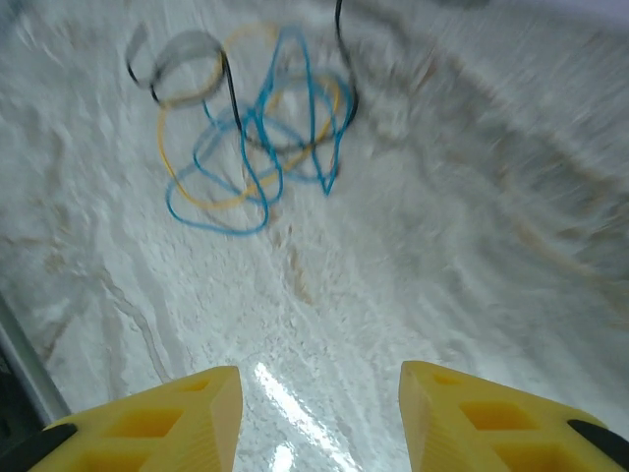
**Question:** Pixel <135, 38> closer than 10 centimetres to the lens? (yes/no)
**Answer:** no

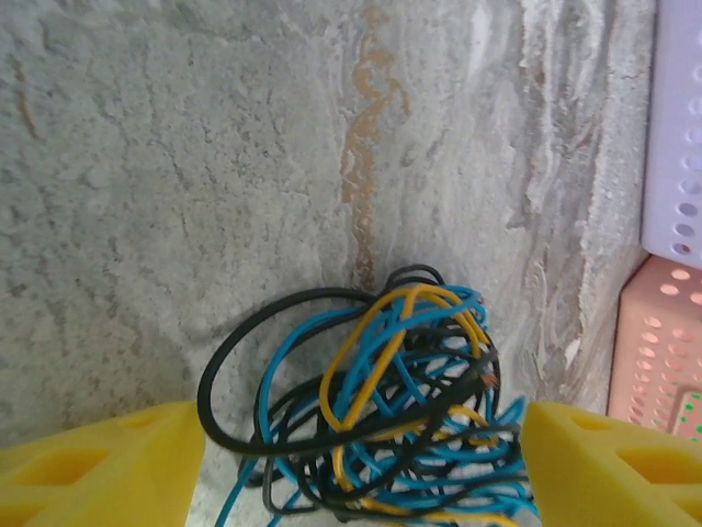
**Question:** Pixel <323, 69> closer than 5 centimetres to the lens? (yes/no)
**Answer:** no

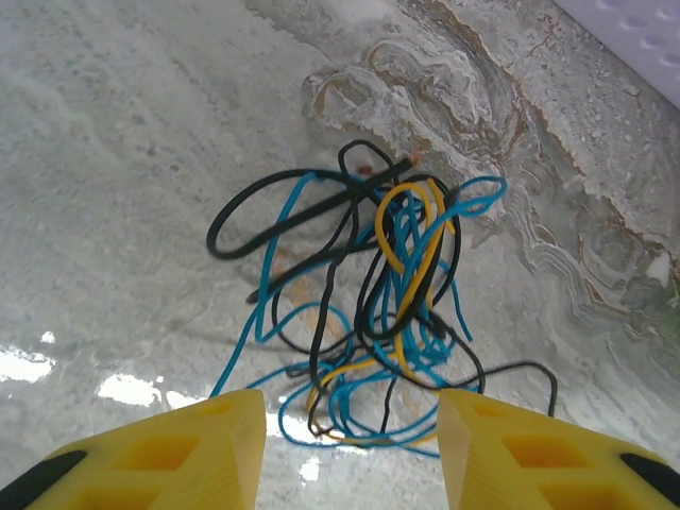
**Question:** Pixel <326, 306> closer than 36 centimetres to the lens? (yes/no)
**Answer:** yes

